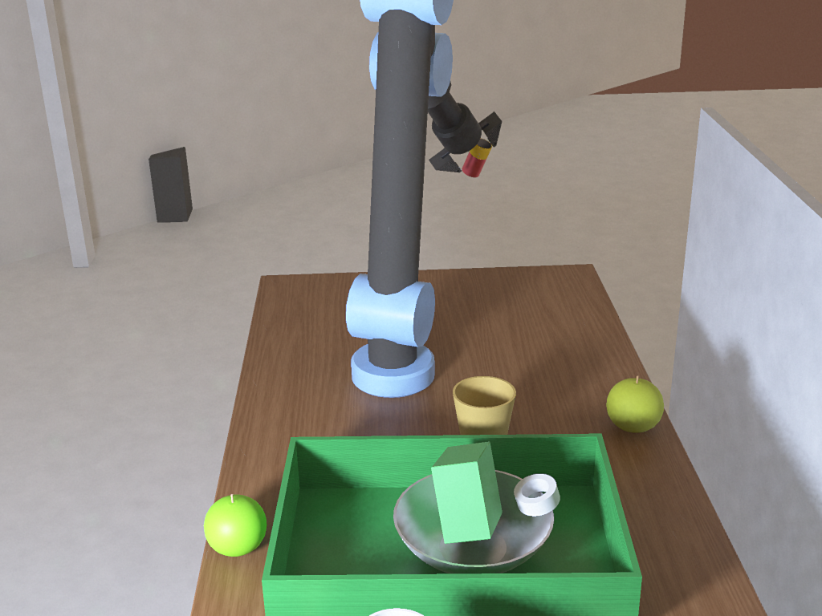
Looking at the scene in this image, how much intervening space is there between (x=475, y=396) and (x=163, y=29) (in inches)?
107.18

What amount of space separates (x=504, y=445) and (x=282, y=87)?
3.090 metres

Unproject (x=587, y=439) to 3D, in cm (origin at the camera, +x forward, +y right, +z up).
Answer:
(126.8, 21.4, -16.1)

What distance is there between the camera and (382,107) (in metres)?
1.405

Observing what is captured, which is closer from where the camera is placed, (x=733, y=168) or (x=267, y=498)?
(x=267, y=498)

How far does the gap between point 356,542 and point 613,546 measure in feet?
0.961

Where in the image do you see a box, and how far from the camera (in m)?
(467, 492), 1.129 m

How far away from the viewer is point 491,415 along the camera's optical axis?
4.353ft

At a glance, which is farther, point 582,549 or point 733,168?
point 733,168

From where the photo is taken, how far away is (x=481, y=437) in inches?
49.97

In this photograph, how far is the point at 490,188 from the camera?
164.32 inches

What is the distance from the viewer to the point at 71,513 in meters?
2.315

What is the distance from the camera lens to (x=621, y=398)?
1378 millimetres

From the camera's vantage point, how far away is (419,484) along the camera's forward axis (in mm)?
1226

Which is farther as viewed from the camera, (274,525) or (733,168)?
(733,168)

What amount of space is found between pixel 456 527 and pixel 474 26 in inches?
153.27

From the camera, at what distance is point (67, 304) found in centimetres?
328.0

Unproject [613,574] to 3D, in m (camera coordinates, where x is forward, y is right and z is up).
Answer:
(1.043, 0.203, -0.267)
